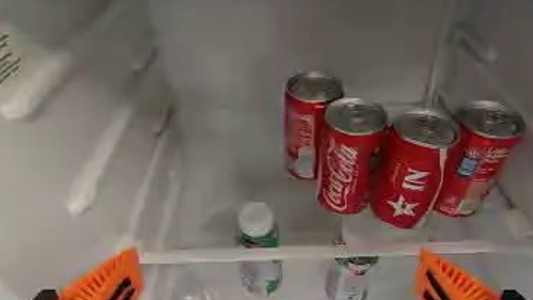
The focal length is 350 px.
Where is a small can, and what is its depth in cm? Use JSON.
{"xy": [490, 125], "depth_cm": 28.7}
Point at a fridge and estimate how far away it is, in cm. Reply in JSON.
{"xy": [50, 98], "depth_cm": 23.4}
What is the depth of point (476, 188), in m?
0.314
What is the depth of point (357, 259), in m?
0.389
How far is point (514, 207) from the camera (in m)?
0.350
